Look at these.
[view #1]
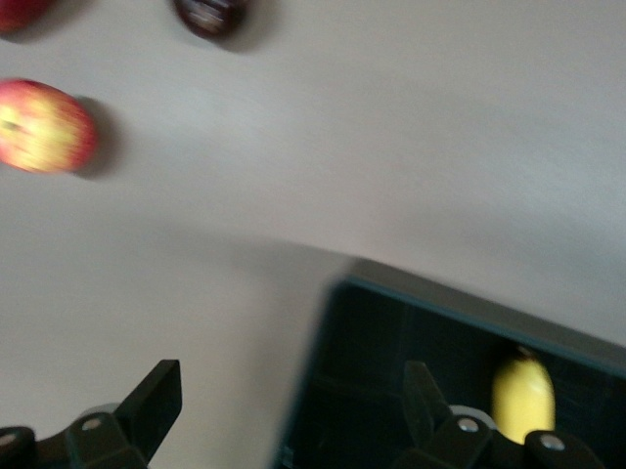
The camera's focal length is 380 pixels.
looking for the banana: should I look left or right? Right.
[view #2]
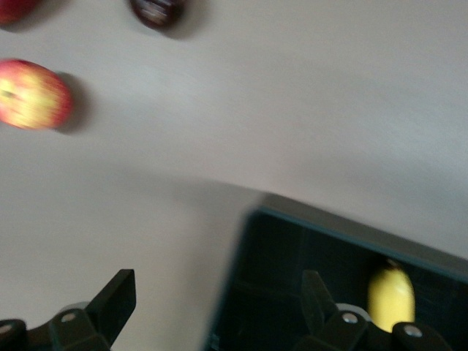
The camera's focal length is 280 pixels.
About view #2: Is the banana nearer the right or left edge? Right.
